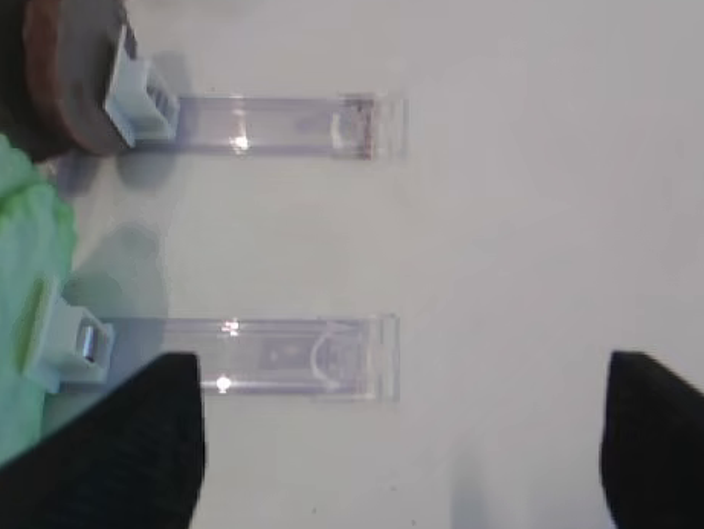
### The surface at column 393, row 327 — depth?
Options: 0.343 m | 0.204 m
0.343 m

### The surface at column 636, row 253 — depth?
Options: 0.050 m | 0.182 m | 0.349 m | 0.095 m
0.349 m

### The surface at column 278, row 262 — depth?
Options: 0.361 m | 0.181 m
0.361 m

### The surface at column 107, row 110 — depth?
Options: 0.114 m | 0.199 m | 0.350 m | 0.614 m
0.350 m

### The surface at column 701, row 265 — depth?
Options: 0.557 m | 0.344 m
0.344 m

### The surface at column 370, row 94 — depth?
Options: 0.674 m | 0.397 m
0.397 m

